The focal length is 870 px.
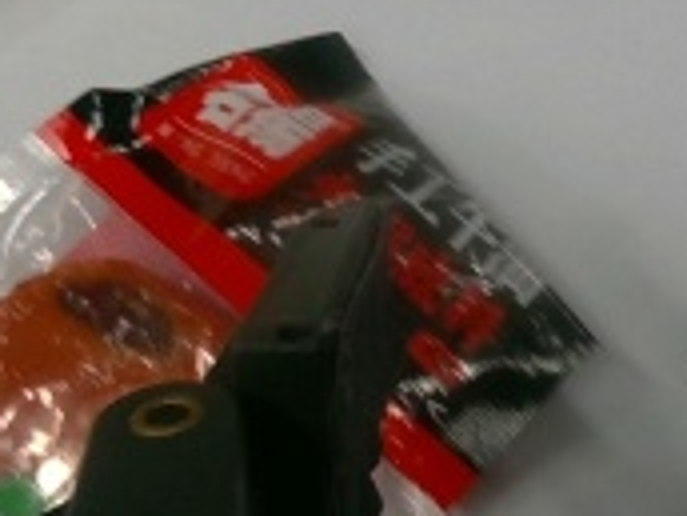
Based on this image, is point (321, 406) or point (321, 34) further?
point (321, 34)

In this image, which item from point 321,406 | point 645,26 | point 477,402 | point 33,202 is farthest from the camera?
point 645,26

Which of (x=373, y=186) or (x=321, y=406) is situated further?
(x=373, y=186)

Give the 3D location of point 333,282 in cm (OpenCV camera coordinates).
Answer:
(-0.1, 0.2, 8.5)

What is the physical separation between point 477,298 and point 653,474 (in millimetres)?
43

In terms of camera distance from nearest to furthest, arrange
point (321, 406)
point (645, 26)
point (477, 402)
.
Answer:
1. point (321, 406)
2. point (477, 402)
3. point (645, 26)

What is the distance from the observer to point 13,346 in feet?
0.51

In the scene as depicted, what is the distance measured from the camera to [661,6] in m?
0.20

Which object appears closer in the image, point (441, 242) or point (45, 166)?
point (441, 242)

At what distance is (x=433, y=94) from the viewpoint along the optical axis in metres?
0.20

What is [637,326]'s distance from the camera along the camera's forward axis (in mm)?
159

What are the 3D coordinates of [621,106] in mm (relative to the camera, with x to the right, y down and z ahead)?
(61, -33, 184)

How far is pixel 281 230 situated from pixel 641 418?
0.07 m

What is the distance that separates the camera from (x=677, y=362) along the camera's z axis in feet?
0.50

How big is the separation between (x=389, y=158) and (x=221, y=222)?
32 millimetres

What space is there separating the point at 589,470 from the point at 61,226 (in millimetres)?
104

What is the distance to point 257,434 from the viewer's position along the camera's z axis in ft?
0.25

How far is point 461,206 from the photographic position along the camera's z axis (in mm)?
155

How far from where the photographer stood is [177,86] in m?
0.18

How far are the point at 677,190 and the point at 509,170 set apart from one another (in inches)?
1.38

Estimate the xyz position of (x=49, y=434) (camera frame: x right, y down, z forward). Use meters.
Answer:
(-0.045, 0.028, 0.145)

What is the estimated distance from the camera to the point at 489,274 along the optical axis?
0.482ft
